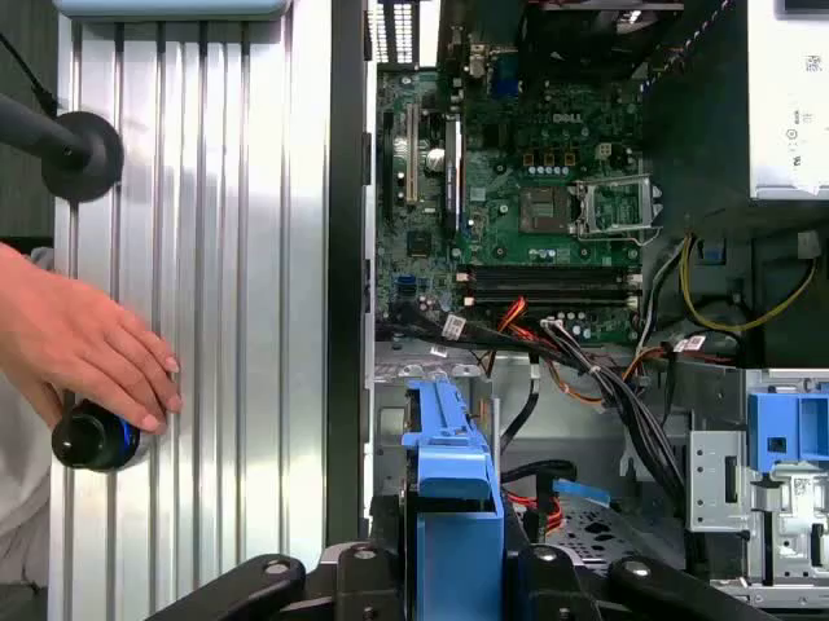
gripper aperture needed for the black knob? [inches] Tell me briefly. 2.5 in wide.
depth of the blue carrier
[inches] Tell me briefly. Somewhere near 4.8 in.
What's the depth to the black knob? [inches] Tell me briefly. Somewhere near 16.5 in.
